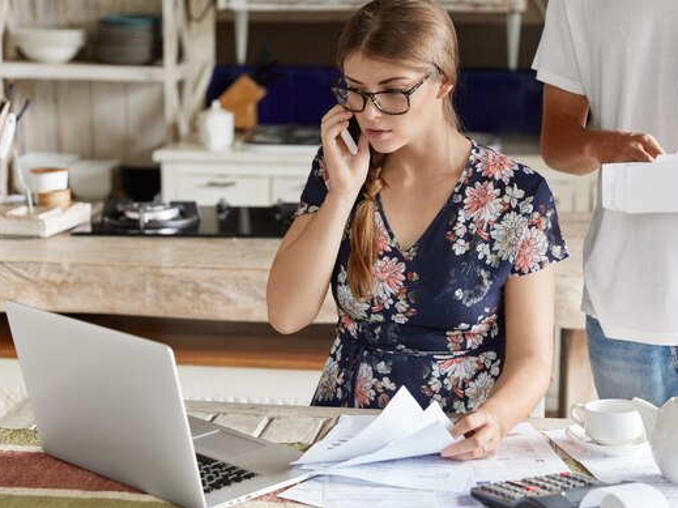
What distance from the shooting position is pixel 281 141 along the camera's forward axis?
464 centimetres

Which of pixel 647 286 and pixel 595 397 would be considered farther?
pixel 595 397

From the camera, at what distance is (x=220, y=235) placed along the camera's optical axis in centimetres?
318

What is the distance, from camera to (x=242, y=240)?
3.15 m

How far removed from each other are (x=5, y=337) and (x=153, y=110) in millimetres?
2261

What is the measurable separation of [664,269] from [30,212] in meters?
1.79

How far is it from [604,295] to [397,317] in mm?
397

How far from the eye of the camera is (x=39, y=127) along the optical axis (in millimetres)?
5110

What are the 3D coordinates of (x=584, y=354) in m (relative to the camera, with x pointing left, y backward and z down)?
(-0.60, -2.93, 0.25)

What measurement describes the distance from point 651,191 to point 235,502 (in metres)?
0.88

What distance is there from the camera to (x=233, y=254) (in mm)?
2995

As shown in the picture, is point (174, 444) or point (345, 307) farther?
point (345, 307)

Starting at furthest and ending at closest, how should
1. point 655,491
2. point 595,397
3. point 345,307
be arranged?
point 595,397
point 345,307
point 655,491

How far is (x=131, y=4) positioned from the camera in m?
4.99

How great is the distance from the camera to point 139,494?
158 centimetres

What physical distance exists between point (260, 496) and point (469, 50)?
375 centimetres

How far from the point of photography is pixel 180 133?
4830 millimetres

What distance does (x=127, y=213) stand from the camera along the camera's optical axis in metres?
3.29

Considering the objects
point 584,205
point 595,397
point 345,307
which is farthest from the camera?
point 584,205

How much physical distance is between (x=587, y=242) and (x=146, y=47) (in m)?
2.91

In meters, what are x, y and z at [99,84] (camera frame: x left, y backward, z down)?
(1.01, -5.07, -0.71)

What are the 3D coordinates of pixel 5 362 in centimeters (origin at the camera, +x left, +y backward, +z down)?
(80, -288, 26)

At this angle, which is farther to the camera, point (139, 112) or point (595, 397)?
point (139, 112)
